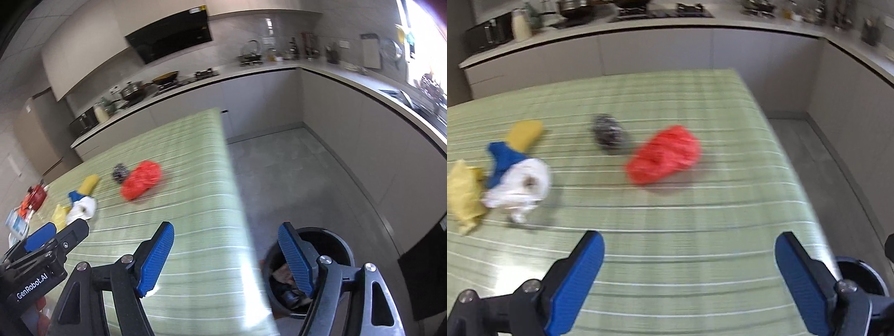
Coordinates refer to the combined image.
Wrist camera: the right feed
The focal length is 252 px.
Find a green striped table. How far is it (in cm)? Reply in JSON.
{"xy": [694, 216], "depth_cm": 29.8}
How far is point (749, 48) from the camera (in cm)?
157.4
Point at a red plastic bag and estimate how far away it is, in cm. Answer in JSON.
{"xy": [663, 156], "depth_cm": 31.9}
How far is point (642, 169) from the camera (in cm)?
31.2
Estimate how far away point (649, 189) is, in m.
0.329
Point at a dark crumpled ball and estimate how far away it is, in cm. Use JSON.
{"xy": [608, 130], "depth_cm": 36.6}
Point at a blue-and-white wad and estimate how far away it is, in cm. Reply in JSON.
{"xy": [519, 181], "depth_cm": 27.7}
